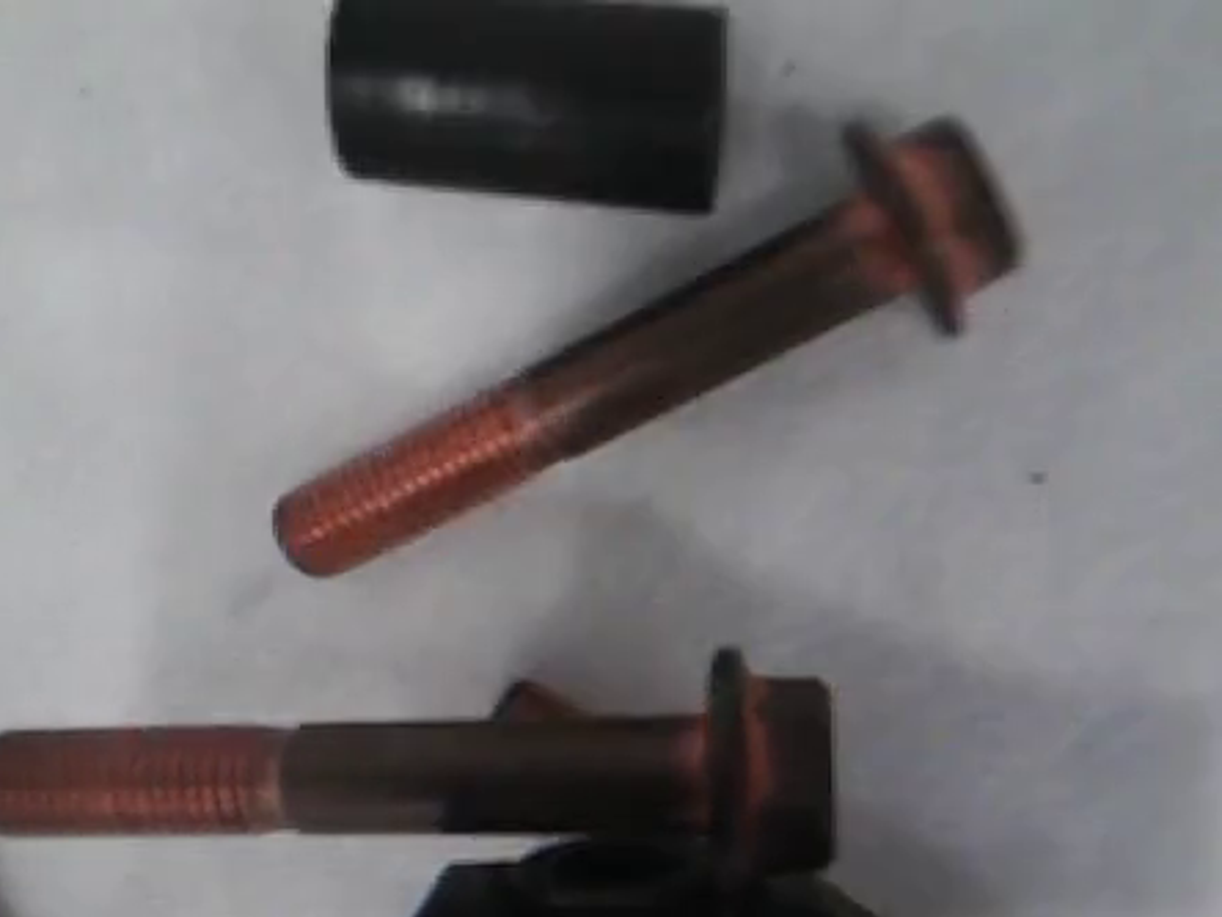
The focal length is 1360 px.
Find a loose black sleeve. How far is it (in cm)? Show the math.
Position in the image: (529, 103)
Edges: (327, 79), (724, 113)
Span in the image = √((724 - 327)² + (113 - 79)²) = 398 px
Real span ≈ 3.1 cm
Distance from the camera = focal length × real span / span in the image = 1360 × 3.1 / 398 = 10.6 cm
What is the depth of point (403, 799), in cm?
11.0
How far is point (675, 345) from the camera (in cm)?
11.2
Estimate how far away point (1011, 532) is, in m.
0.128
